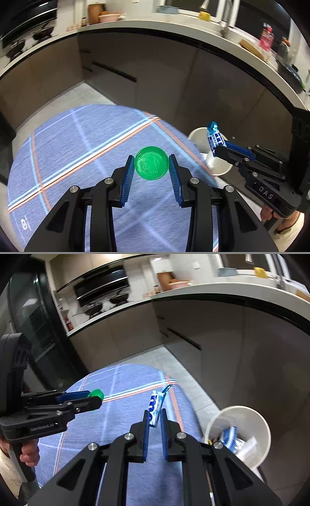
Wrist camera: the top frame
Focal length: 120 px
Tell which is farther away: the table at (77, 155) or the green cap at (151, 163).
The table.
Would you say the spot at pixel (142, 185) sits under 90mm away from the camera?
No.
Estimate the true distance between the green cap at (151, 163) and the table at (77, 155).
Approx. 186mm.
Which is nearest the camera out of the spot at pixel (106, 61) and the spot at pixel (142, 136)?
The spot at pixel (142, 136).
